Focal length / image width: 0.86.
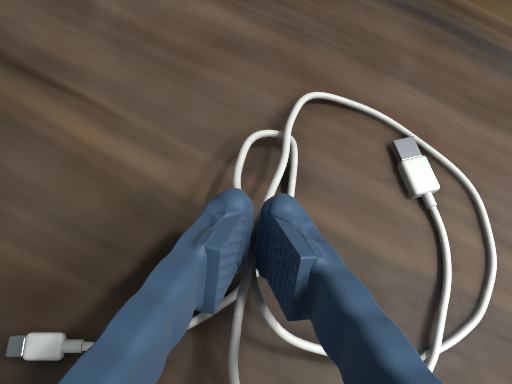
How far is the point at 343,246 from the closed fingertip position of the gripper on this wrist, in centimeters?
5.6

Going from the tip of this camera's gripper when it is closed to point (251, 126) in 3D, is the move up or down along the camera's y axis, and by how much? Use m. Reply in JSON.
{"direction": "up", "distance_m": 0.048}

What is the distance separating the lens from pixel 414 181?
220 millimetres

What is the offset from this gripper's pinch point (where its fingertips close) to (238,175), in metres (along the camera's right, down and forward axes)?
(-0.007, -0.021, 0.016)

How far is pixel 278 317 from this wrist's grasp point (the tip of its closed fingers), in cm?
4.7

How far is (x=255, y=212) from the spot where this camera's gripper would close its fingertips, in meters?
0.036

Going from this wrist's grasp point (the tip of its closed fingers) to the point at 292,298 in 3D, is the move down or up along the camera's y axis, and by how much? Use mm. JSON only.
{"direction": "down", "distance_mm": 20}

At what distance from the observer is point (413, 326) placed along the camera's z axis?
0.200 m

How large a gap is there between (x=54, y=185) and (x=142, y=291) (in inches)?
4.61

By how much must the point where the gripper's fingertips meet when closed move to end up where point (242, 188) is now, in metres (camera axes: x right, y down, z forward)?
(-0.006, -0.015, 0.040)

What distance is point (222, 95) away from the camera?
0.236 m

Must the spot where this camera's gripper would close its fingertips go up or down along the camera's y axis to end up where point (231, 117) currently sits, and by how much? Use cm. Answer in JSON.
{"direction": "up", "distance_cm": 5.3}

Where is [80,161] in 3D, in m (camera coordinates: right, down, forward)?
(-0.084, -0.015, 0.213)

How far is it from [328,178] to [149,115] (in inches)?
3.82

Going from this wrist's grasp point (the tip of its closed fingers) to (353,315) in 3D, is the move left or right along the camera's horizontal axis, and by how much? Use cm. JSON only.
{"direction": "right", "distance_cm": 2.7}

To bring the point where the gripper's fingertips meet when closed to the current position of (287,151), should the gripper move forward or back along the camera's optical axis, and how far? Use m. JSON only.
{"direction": "forward", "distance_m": 0.029}

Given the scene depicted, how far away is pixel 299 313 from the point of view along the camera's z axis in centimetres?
14.4

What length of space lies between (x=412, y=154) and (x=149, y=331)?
0.173 meters

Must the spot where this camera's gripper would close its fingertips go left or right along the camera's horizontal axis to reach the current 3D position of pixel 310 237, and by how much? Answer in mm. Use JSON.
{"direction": "right", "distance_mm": 20}

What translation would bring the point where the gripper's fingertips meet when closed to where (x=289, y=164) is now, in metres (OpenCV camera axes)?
(0.018, -0.028, 0.048)
